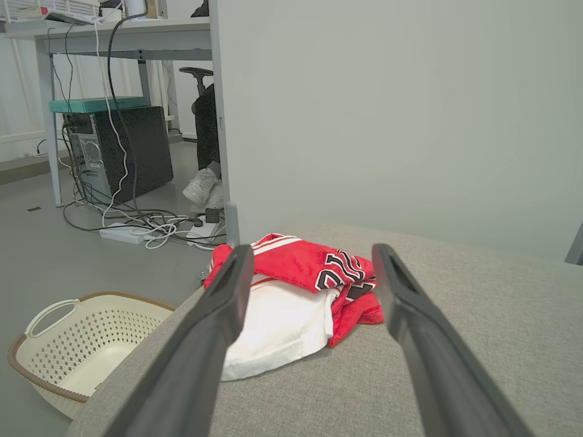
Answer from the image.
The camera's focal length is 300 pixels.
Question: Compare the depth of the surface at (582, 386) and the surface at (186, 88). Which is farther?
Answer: The surface at (186, 88).

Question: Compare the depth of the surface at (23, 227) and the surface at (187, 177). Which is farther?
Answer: The surface at (187, 177).

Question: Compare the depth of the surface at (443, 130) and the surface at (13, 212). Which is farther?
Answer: The surface at (13, 212).

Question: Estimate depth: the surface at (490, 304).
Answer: 1.1 ft.

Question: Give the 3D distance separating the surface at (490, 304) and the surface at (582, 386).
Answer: 0.4 ft.

